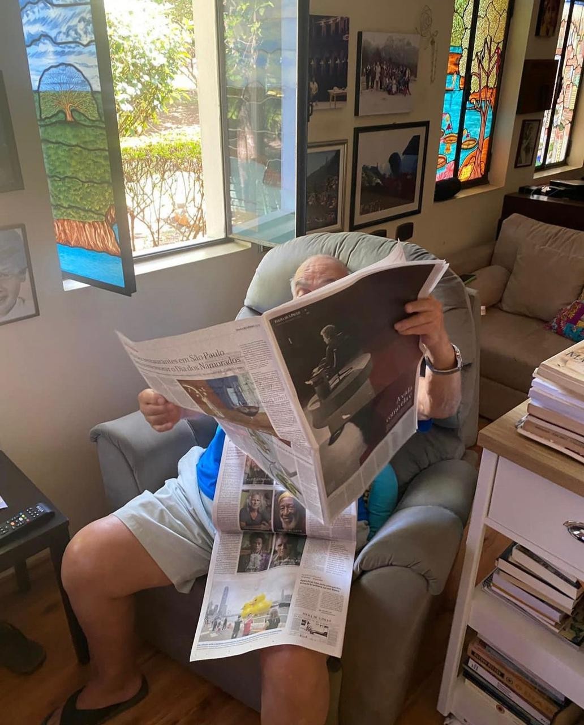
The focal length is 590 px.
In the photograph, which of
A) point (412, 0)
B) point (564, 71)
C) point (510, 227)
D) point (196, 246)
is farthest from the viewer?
point (564, 71)

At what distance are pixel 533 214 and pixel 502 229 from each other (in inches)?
15.6

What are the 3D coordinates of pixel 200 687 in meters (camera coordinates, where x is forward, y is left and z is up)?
(1.49, 0.23, -0.82)

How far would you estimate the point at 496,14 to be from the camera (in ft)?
10.5

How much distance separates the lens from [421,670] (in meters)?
1.53

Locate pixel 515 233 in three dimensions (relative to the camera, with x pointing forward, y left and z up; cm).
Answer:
(296, -112, 65)

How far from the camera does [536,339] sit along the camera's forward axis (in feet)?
8.45

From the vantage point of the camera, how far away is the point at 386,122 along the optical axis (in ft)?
8.30

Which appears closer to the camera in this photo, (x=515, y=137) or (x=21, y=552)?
(x=21, y=552)

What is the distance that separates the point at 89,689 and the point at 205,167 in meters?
1.62

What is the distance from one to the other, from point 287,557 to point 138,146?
148cm

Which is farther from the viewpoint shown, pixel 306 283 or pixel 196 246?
pixel 196 246

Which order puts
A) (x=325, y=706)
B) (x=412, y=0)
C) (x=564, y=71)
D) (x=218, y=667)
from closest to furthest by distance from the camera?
1. (x=325, y=706)
2. (x=218, y=667)
3. (x=412, y=0)
4. (x=564, y=71)

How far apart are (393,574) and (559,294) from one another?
1968mm

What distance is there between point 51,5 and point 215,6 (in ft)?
2.39

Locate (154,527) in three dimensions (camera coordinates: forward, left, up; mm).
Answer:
(1294, 302, -362)

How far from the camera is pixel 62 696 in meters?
1.47

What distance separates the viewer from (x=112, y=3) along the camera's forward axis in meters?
1.79

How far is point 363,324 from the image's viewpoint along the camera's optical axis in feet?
3.07

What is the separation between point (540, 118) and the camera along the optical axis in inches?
141

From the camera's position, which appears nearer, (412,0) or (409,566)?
(409,566)

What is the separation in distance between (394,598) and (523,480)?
0.33m

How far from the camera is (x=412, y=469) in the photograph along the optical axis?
4.80 ft
